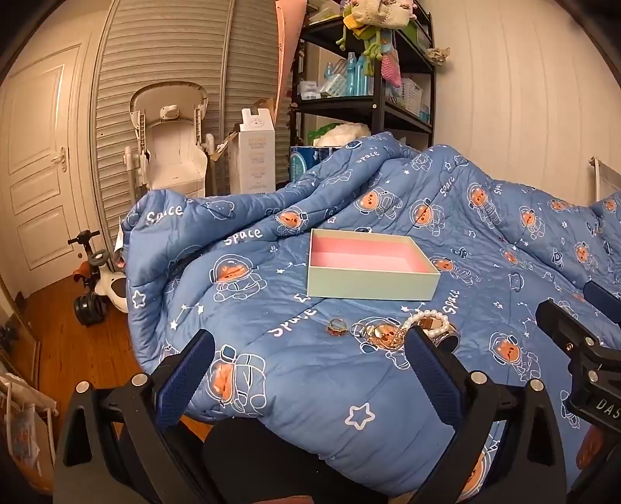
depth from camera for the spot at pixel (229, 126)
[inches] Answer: Looks like 54.8 inches.
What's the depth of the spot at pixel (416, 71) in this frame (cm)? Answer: It's about 107.7 centimetres away.
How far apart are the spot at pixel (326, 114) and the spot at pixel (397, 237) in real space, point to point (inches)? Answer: I'd say 37.8 inches.
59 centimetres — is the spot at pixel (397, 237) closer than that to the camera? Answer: Yes
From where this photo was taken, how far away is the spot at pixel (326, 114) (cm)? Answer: Looks like 107.7 centimetres.
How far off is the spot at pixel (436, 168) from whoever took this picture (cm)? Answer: I'd estimate 52.9 centimetres.
